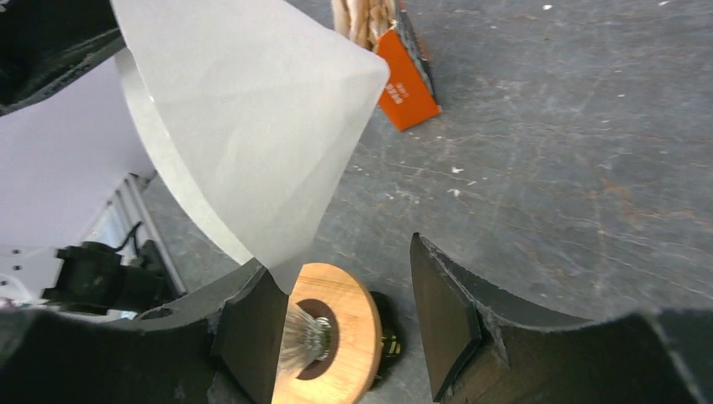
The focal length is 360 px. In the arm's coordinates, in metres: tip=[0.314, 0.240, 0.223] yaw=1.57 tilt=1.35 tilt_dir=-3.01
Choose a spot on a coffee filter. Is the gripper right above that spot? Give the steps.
Coffee filter: pixel (252, 127)
Spot straight below the gripper: (350, 244)
Error right in the picture ≈ 0.007 m, ignoring height (the point only appears left of the landing spot because of the viewpoint)
Error up in the picture ≈ 0.013 m
Picture right, in the arm's axes = (cos(yaw), sin(yaw)) = (cos(1.57), sin(1.57)) = (0.001, 1.000)
Picture up, in the arm's axes = (-sin(yaw), cos(yaw)) = (-1.000, 0.001)
Move = error right * picture right + error up * picture up = 0.007 * (0.001, 1.000) + 0.013 * (-1.000, 0.001) = (-0.013, 0.007) m
New position = tip + move = (0.314, 0.240) + (-0.013, 0.007) = (0.301, 0.247) m
Length of the move = sqrt((-0.013)^2 + 0.007^2) = 0.015 m
Lined up (within 0.02 m)? 0.015 < 0.02, so yes
